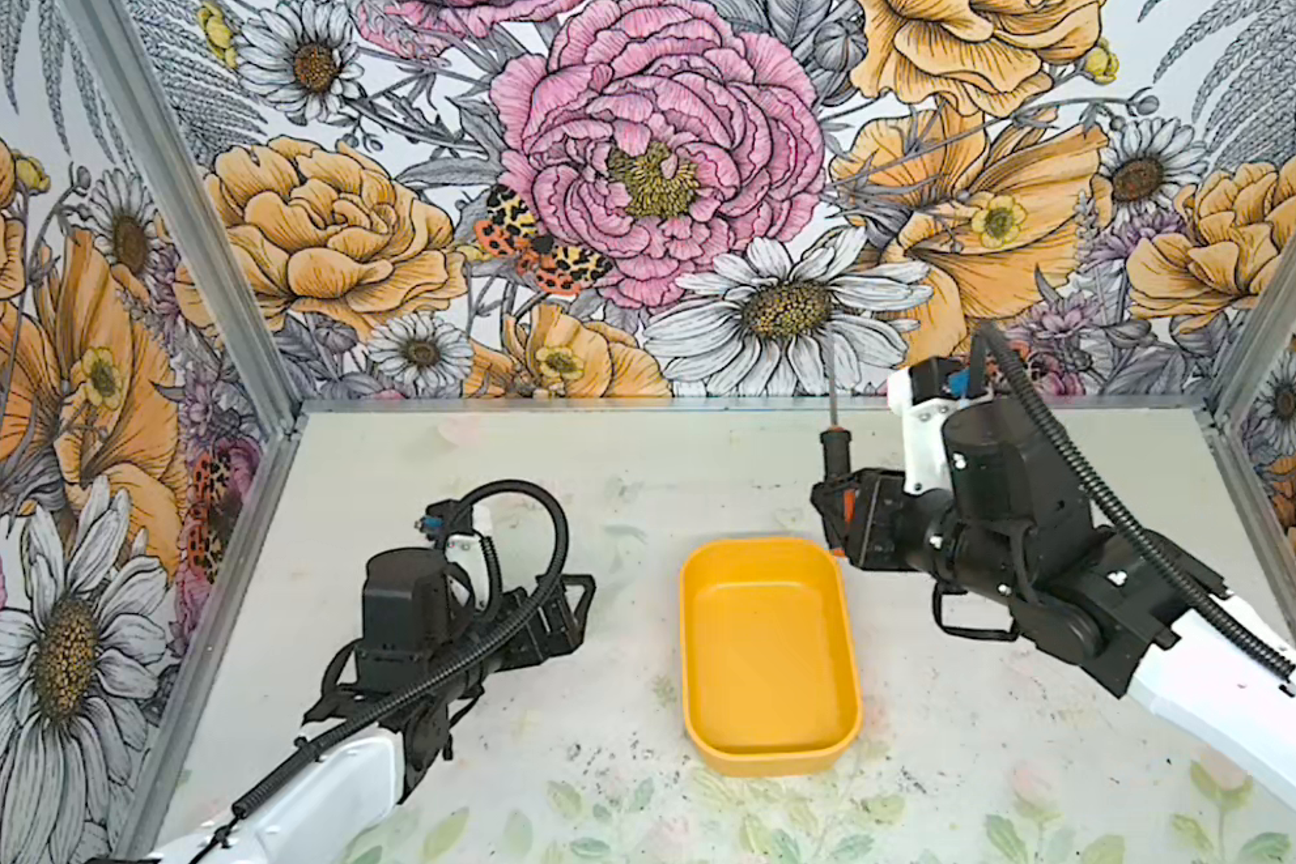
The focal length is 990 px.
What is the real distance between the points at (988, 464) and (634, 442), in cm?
70.6
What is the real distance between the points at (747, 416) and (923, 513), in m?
0.617
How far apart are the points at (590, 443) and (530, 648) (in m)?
0.461
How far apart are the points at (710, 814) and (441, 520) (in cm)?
36.3
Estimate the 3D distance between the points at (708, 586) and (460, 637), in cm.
34.1
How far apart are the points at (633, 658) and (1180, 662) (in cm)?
61.8
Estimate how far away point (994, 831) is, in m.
0.897
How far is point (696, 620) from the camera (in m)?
1.033
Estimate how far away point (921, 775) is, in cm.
93.1
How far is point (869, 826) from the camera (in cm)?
90.0
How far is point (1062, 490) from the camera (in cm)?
55.8
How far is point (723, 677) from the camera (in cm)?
98.5
